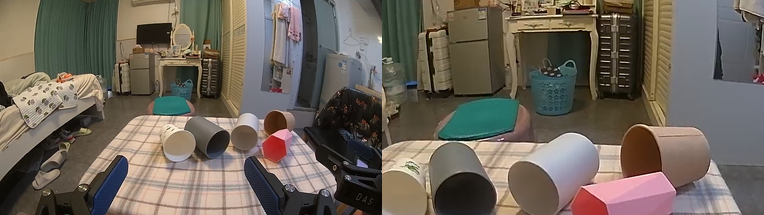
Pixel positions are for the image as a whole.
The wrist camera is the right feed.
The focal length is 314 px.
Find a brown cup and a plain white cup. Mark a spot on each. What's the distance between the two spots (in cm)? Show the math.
Brown cup: pixel (665, 155), depth ≈ 33.2 cm
Plain white cup: pixel (553, 180), depth ≈ 31.2 cm
Difference in the image plane ≈ 12.2 cm
Depth difference = 33.2 - 31.2 = 2.0 cm
Distance = sqrt(difference in the image plane^2 + depth difference^2) = sqrt(12.2^2 + 2.0^2) = 12.4 cm
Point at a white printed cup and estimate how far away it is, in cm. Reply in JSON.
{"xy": [399, 193], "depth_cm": 30.5}
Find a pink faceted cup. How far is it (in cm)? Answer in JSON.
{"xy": [622, 212], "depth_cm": 26.8}
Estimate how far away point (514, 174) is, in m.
0.334
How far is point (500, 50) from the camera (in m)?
2.818
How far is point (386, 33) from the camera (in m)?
3.035
